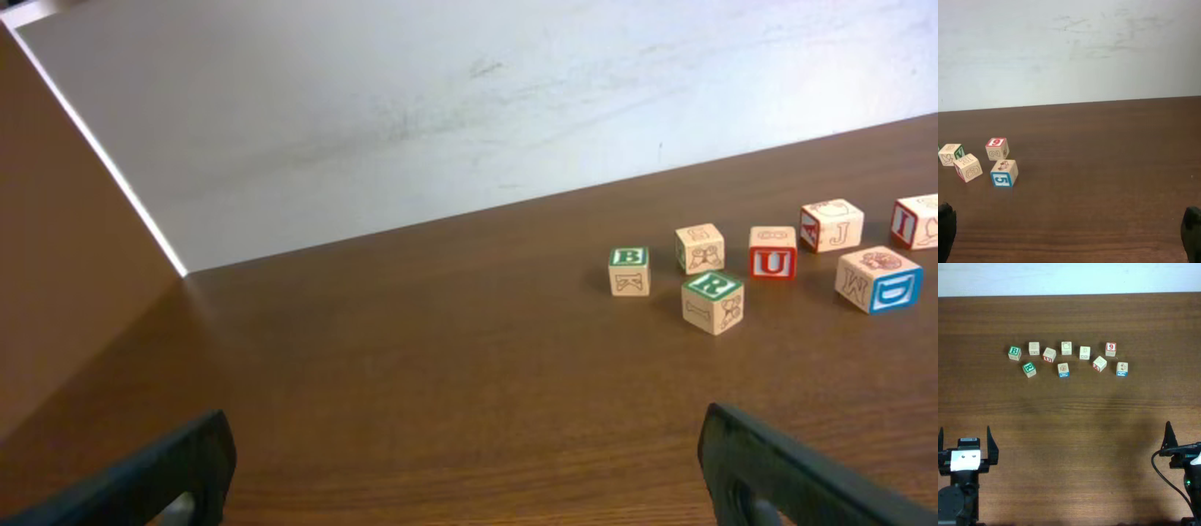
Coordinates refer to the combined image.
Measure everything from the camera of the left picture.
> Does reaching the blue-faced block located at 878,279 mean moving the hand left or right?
Right.
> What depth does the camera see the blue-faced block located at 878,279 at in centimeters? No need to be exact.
30 cm.
